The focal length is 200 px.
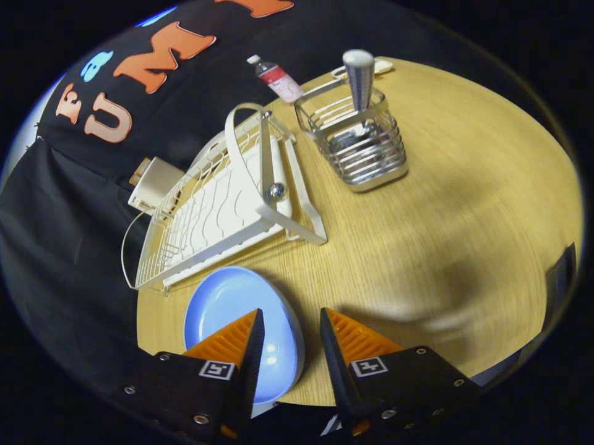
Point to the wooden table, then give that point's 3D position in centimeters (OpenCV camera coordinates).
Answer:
(442, 247), at (11.3, 2.1, 12.6)

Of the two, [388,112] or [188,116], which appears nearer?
[388,112]

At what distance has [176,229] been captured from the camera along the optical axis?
43.5cm

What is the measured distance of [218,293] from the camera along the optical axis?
243 mm

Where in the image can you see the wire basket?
(362, 148)

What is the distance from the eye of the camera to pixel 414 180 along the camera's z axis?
16.6cm

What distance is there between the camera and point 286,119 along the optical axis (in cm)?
40.2

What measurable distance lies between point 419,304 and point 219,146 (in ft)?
1.26

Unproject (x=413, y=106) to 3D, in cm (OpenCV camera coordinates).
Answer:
(17.2, -19.5, 21.0)

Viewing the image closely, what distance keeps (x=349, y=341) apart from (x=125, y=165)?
1.18 metres

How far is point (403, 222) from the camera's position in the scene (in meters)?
0.16

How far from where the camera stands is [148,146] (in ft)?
2.18

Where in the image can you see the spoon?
(360, 77)

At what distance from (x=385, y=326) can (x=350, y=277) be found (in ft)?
0.18

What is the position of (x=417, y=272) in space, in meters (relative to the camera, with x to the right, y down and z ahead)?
(0.092, 0.042, 0.130)

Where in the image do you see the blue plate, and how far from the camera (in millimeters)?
(232, 309), 217 millimeters

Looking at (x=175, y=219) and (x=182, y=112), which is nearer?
(x=175, y=219)

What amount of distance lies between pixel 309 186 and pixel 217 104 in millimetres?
614

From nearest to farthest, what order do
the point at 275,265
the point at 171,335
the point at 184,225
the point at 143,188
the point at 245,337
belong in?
the point at 245,337, the point at 275,265, the point at 171,335, the point at 184,225, the point at 143,188

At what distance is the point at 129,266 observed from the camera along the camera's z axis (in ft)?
2.54

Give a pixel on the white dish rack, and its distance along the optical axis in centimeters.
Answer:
(219, 204), 35.7 centimeters

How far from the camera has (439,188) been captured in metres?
0.15
